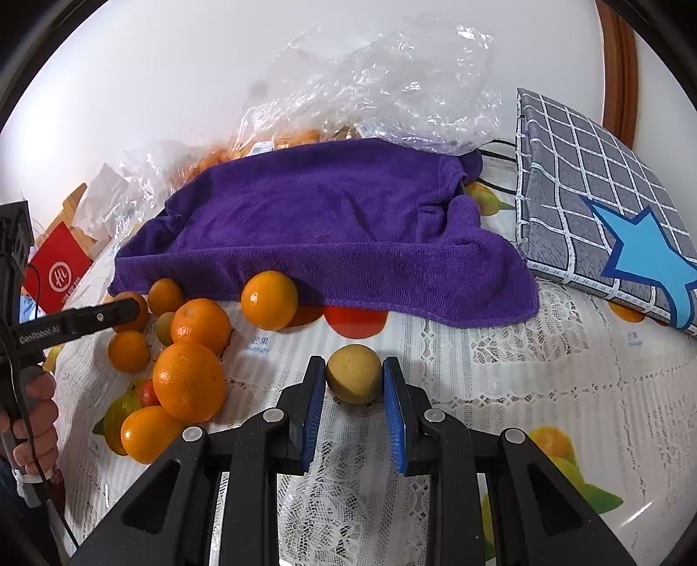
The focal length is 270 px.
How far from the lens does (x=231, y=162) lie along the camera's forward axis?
1.032 feet

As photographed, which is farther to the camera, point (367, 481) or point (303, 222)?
point (303, 222)

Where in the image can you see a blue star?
[608,213]

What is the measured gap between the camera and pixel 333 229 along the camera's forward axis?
20.8cm

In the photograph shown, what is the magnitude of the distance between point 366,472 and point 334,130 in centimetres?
38.3

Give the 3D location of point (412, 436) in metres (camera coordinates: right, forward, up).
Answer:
(0.017, 0.068, -0.040)

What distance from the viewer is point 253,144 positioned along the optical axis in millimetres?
374

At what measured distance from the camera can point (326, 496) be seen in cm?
9.2

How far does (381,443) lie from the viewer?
0.107 metres

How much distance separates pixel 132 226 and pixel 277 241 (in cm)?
32.5

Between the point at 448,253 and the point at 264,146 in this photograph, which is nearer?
the point at 448,253

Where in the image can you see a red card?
[59,270]

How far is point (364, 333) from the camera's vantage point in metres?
0.149

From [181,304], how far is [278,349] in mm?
99

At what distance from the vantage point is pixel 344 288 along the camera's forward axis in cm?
15.3

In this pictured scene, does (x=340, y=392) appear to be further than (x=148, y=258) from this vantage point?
No

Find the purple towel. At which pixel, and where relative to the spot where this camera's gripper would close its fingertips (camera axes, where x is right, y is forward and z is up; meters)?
[331, 227], offset (-0.019, 0.081, 0.092)

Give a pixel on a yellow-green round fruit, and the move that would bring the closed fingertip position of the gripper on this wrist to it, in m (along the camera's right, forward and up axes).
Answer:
[354,373], offset (-0.001, -0.020, 0.004)

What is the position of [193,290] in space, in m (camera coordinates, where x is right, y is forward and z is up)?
(-0.125, 0.183, 0.005)

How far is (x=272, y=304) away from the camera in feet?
0.469

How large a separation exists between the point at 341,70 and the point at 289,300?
382 mm
